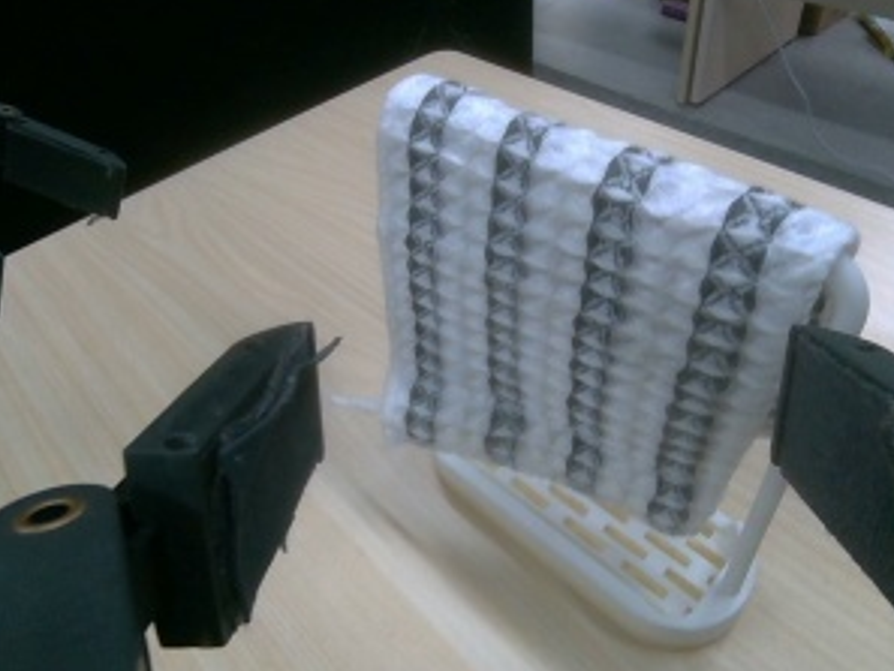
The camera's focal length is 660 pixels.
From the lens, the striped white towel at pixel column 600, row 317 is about 18.9 cm away.
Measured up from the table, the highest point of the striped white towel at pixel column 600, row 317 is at 19.6 cm.
